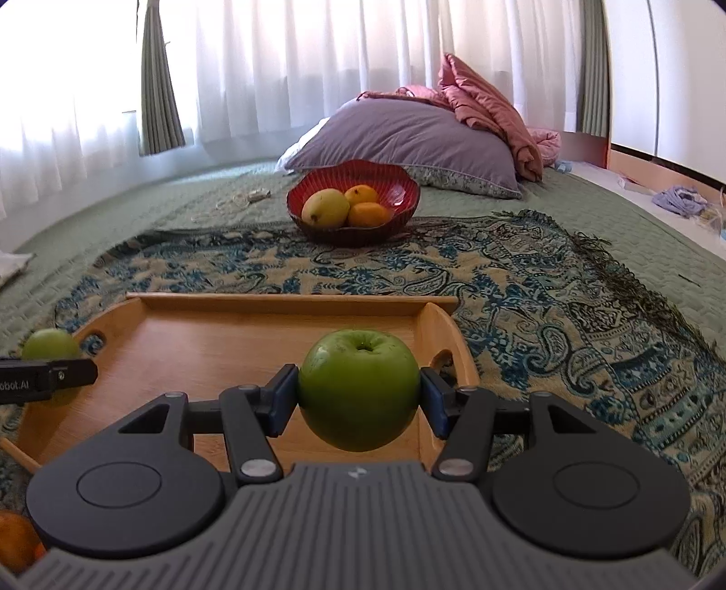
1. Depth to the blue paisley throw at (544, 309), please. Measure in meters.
That's 0.308 meters.
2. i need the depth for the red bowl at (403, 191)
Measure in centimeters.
54.4 centimeters, roughly.
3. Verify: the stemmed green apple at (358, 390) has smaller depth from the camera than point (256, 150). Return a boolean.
True
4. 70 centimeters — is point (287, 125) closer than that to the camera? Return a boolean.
False
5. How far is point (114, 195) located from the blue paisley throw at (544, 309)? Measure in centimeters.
It's about 175.0 centimeters.
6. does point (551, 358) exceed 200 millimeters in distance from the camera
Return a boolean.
True
